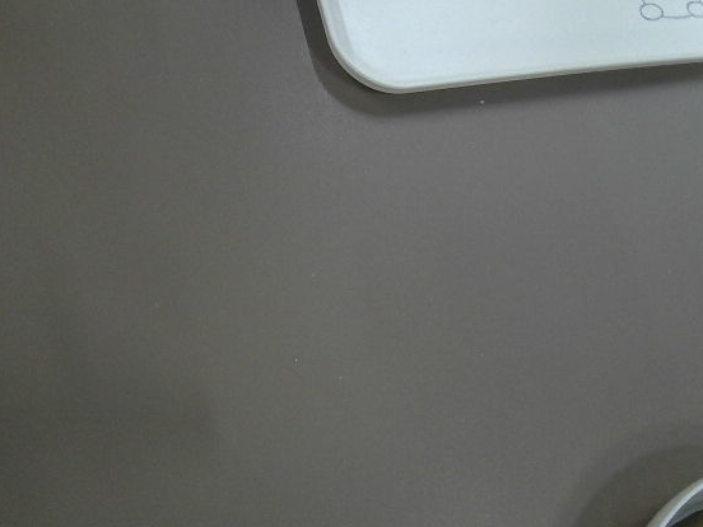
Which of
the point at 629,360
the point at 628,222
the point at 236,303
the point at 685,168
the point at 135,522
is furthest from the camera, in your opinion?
the point at 685,168

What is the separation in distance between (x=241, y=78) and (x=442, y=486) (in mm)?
214

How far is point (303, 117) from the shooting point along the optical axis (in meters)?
0.291

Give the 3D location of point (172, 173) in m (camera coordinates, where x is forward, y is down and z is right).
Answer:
(0.266, -0.041, -0.081)

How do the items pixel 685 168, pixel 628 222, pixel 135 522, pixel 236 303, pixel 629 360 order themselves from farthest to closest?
pixel 685 168, pixel 628 222, pixel 629 360, pixel 236 303, pixel 135 522

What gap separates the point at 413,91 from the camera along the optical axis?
30.7 centimetres

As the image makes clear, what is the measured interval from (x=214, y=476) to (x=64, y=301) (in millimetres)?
95

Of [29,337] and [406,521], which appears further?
[406,521]

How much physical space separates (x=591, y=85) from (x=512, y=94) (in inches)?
2.21

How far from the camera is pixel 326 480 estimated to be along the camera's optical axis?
255mm

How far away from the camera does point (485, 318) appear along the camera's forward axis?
0.295 meters

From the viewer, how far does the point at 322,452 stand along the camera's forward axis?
0.257 metres

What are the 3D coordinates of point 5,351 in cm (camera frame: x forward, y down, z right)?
(23.0, 3.5, -13.5)

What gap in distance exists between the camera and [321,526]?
0.250m

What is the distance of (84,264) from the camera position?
0.807 ft

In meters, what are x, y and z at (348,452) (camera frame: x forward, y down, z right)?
(0.260, 0.083, -0.001)

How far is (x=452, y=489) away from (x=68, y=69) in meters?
0.257

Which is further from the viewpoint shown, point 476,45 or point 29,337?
point 476,45

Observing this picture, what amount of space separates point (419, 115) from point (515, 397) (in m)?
0.151

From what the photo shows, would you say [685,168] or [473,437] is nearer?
[473,437]

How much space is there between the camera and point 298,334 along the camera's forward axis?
266 mm

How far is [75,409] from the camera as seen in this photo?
0.764 ft

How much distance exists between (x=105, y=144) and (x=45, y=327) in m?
0.083
